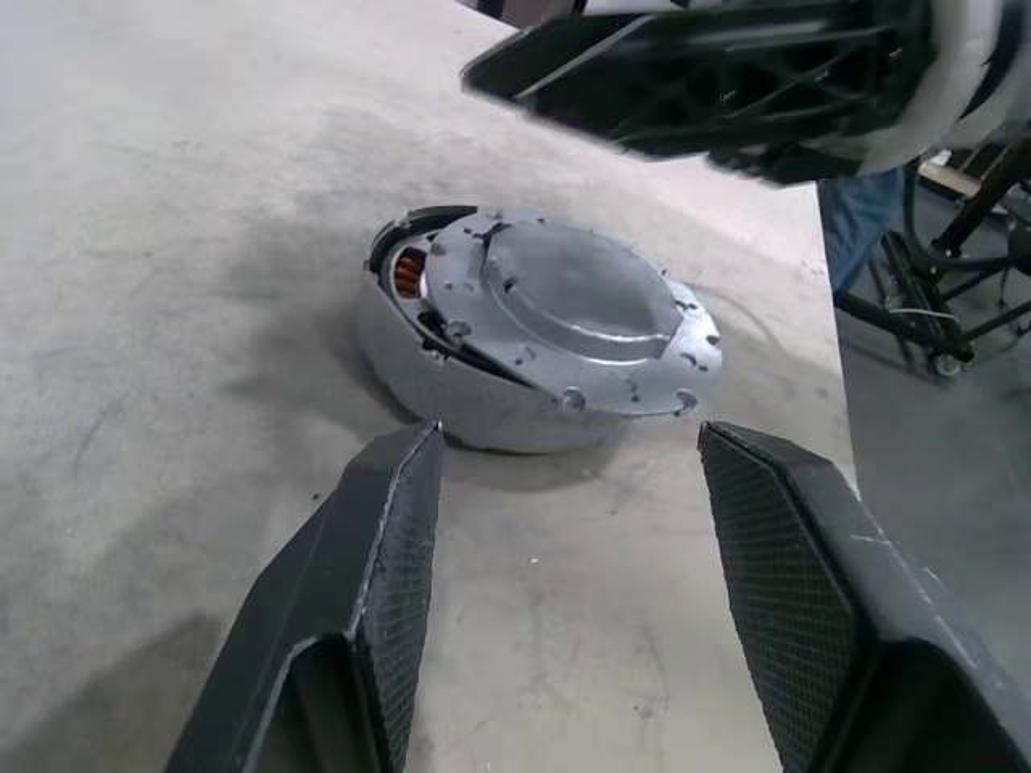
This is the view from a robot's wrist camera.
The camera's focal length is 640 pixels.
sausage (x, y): not visible
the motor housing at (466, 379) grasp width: 100mm
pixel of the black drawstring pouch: not found
